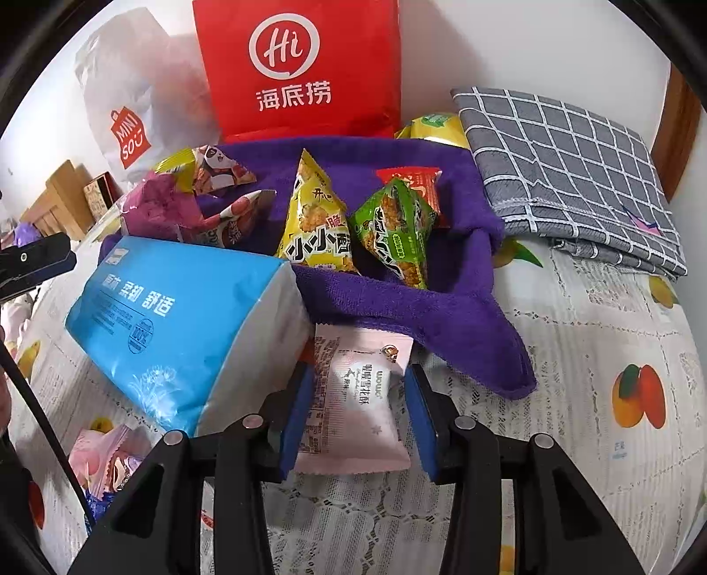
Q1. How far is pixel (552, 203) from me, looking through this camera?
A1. 17.5 cm.

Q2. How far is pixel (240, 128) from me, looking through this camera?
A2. 27.5 cm.

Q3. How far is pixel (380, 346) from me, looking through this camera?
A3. 13.2 cm.

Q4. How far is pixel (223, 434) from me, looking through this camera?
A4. 6.7 cm.

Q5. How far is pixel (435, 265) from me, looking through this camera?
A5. 16.5 cm.

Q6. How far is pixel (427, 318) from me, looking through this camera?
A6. 11.9 cm.

